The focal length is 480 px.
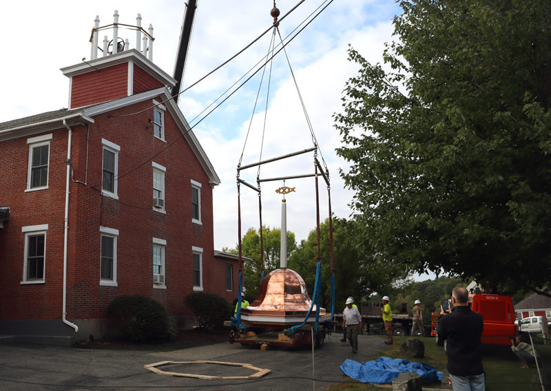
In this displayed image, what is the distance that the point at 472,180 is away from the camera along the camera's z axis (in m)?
11.6

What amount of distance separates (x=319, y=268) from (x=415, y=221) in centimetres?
311

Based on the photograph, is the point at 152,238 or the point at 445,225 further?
the point at 152,238

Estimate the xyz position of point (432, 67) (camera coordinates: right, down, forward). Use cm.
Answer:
(413, -335, 1272)

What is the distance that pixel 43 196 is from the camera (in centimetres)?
1747

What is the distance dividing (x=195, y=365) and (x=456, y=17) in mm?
11159

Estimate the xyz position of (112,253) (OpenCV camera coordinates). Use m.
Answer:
(-6.24, 2.23, 18.56)

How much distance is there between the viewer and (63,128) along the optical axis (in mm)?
17641

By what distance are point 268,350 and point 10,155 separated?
12.2m

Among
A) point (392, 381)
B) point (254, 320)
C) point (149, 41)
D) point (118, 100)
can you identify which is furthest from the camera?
point (149, 41)

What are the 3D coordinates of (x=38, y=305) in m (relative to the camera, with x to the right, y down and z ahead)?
(-8.12, 3.76, 16.59)

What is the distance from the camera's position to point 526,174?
11.4 metres

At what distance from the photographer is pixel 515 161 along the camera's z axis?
11.5 metres

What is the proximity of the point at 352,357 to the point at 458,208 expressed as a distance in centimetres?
535

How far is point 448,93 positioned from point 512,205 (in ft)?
11.5

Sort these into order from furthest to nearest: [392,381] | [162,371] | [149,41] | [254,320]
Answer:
[149,41], [254,320], [162,371], [392,381]

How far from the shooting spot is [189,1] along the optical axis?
25453 millimetres

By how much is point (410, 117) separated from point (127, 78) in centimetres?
1394

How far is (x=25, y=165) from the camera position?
18047mm

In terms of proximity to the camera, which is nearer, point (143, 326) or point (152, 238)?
point (143, 326)

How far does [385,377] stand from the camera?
10.1 meters

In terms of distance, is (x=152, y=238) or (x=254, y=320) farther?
(x=152, y=238)

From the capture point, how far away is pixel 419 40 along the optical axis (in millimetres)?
13633
